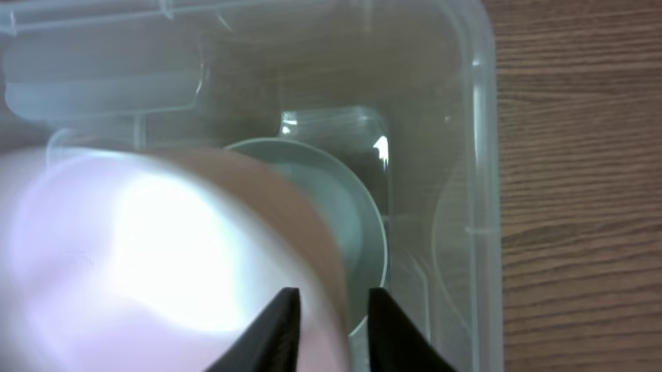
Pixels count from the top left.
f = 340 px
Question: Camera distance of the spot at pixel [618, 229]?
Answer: 8.3 in

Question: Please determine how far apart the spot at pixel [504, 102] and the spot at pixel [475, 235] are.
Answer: 3.4 in

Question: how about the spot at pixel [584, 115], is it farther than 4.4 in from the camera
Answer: Yes

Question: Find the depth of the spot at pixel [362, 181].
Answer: 8.8 in

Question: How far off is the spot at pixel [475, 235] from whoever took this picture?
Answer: 8.7 in

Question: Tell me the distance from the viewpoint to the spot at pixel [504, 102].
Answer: 8.4 in

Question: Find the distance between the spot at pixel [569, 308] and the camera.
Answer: 8.5 in

